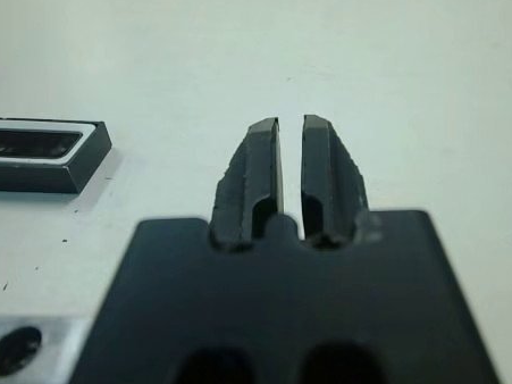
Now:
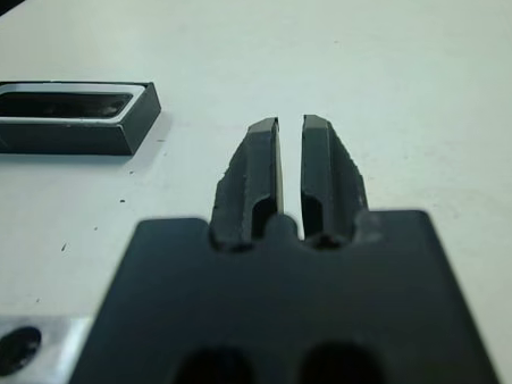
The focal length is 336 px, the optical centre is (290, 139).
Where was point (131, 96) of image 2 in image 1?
[80, 135]
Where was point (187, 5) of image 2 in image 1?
[150, 34]
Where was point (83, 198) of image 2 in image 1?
[27, 237]
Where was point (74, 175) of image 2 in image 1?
[19, 213]
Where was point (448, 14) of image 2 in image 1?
[394, 55]
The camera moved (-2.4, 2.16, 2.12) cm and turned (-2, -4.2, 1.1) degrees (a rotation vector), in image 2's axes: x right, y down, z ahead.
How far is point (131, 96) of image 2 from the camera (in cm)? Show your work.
In image 1: (80, 135)
Lens distortion: small
Without the rotation = (80, 135) rotated by (2, 4.2, -1.1) degrees = (113, 127)
Disparity in y = 127 - 96 = 31 px
Pixels from centre = 127 - 139 = -12 px
Depth = (focal length * move down - pixels from centre * move ahead) / disparity = (336 * 2.16 - (-12) * 2.12) / 31 = (725.76 - (-25.44)) / 31 = 751.2 / 31 = 24.2 cm
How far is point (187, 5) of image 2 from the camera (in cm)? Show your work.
In image 1: (150, 34)
Lens distortion: small
Without the rotation = (150, 34) rotated by (2, 4.2, -1.1) degrees = (175, 27)
Disparity in y = 27 - 5 = 22 px
Pixels from centre = 27 - 139 = -112 px
Depth = (focal length * move down - pixels from centre * move ahead) / disparity = (336 * 2.16 - (-112) * 2.12) / 22 = (725.76 - (-237.44)) / 22 = 963.2 / 22 = 43.8 cm
